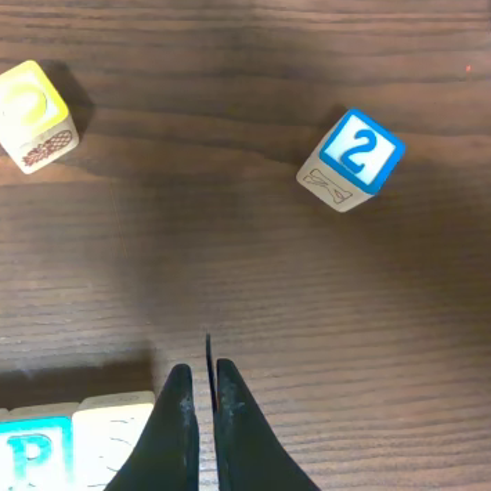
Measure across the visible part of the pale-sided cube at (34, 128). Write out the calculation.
Actual size ≈ 3.9 cm
Edges: (1, 75), (54, 158)
Apparent size = √((54 − 1)² + (158 − 75)²) = 98 px
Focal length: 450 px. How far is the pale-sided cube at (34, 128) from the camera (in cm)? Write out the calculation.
Distance = focal length × actual size ÷ apparent size = 450 × 3.9 ÷ 98 = 17.9 cm
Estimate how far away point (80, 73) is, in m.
0.216
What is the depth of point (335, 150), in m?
0.188
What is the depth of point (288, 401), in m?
0.197
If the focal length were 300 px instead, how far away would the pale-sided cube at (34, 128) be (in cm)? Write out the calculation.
Distance = focal length × actual size ÷ apparent size = 300 × 3.9 ÷ 98 = 11.9 cm
